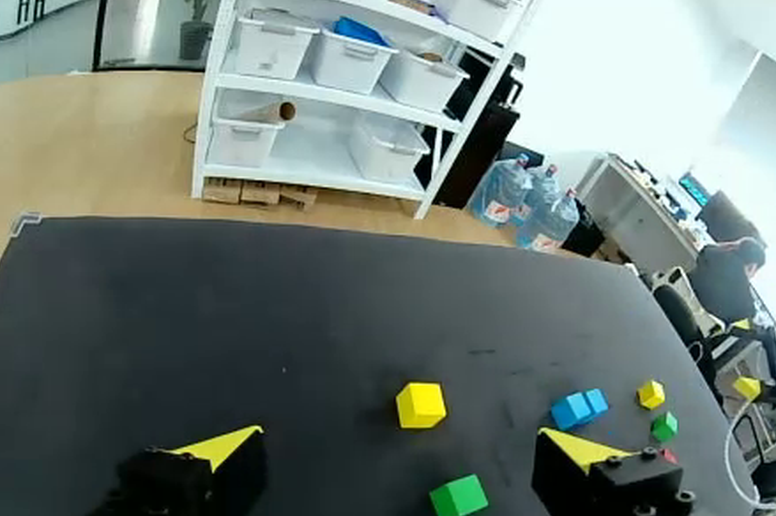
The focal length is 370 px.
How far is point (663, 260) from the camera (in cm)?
256.3
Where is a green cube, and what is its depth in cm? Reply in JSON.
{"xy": [462, 497], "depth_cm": 25.4}
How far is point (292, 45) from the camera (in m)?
1.061
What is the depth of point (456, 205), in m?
2.159
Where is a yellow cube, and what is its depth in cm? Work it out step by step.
Position in the image: (419, 400)
Edge pixels: (397, 409), (442, 400)
Apparent size = sqrt((442 - 397)^2 + (409 - 400)^2) = 46 px
Real size: about 3.9 cm
Depth = focal length * real size / apparent size = 370 * 3.9 / 46 = 31.4 cm
